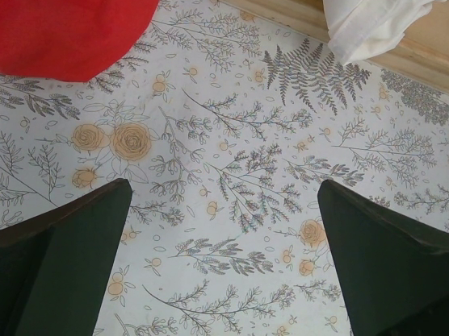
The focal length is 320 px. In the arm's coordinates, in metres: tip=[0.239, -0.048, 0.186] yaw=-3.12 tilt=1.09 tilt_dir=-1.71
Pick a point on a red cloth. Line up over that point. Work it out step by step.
Red cloth: at (57, 14)
Going straight down, the gripper lands at: (174, 197)
Error right in the image ≈ -0.116 m
Error up in the image ≈ 0.161 m
Image right, in the arm's axes = (cos(yaw), sin(yaw)) = (cos(-3.12), sin(-3.12)) = (-1.000, -0.022)
Image up, in the arm's axes = (-sin(yaw), cos(yaw)) = (0.022, -1.000)
Move = error right × image right + error up × image up = -0.116 × (-1.000, -0.022) + 0.161 × (0.022, -1.000) = (0.120, -0.158) m
Goal = tip + move = (0.239, -0.048) + (0.120, -0.158) = (0.359, -0.206) m
Length of the move = √(0.120² + (-0.158)²) = 0.198 m
Already lined up (within 0.02 m)? 0.198 ≥ 0.02, so no
